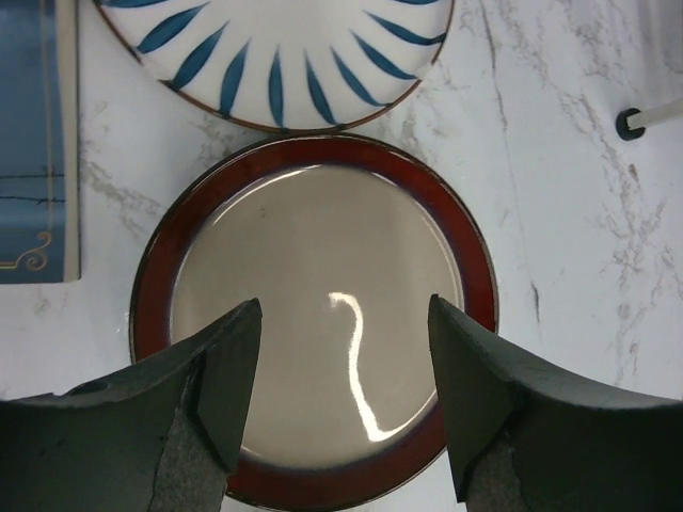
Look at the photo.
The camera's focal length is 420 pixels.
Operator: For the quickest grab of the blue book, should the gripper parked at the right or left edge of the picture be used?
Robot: left
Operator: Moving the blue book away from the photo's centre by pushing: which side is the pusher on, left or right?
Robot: right
